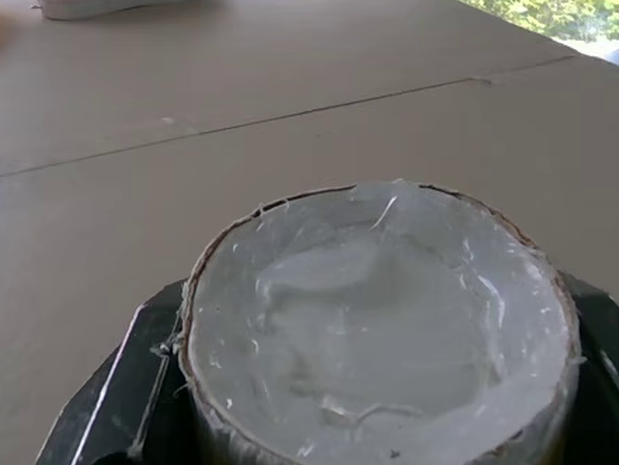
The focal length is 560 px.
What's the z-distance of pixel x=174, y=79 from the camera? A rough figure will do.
That's 35cm.
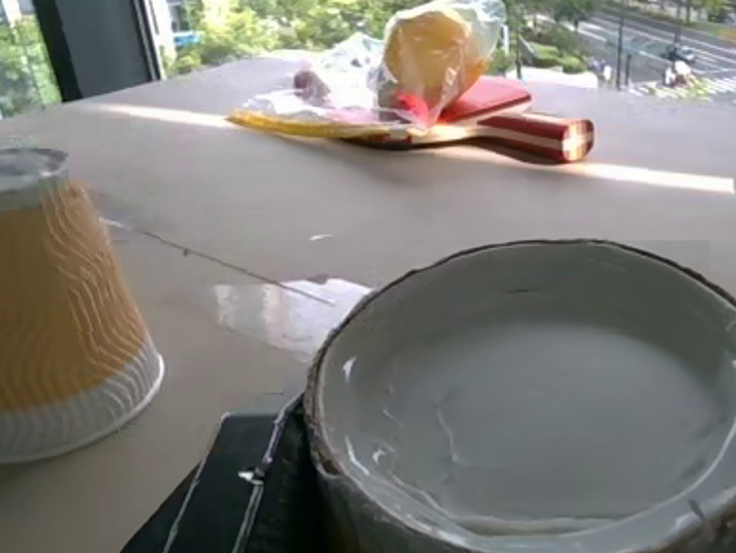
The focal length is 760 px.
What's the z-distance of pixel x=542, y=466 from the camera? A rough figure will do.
That's 7cm.
